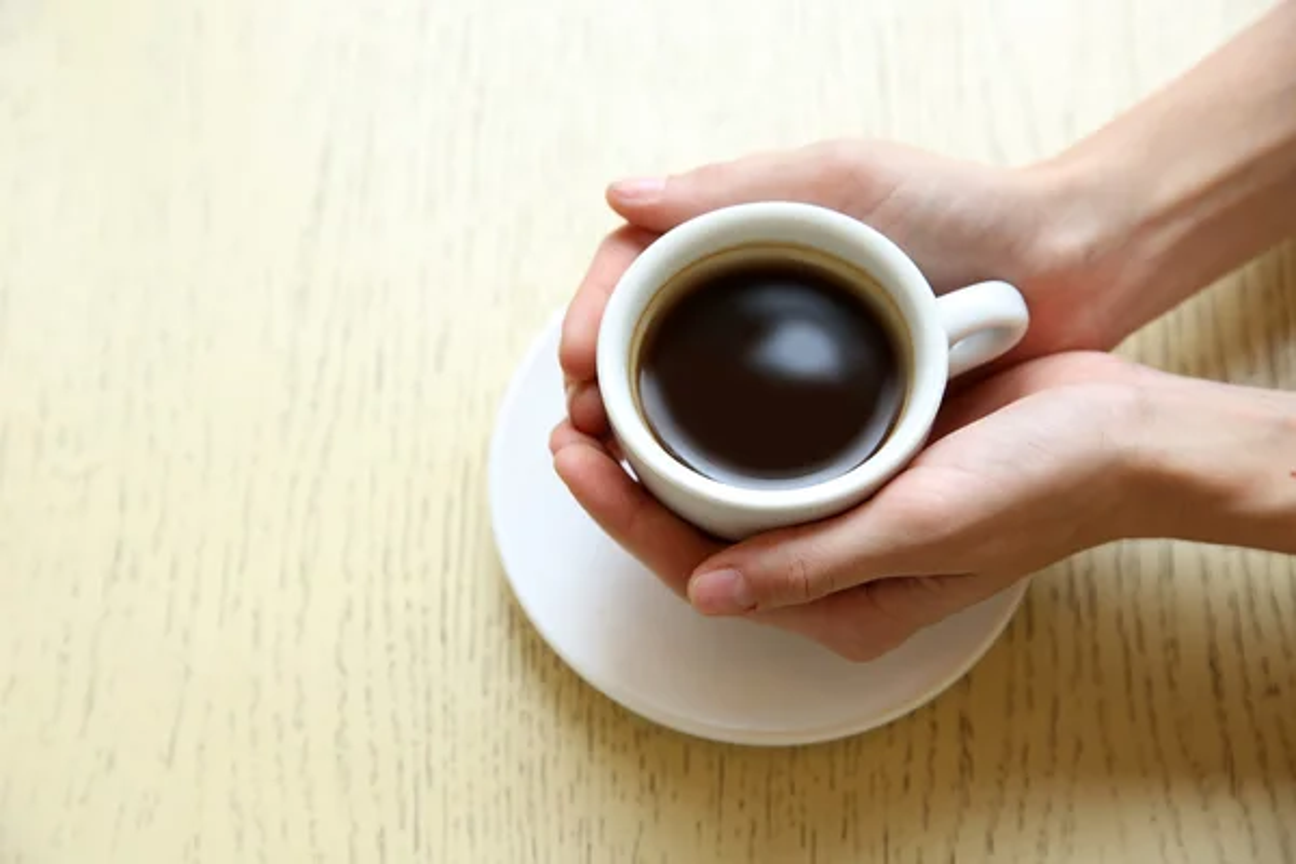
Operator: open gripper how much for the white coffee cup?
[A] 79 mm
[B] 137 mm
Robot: A
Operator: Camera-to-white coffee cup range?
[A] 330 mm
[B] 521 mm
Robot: B
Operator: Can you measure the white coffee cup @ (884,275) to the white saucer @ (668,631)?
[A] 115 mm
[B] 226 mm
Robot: A
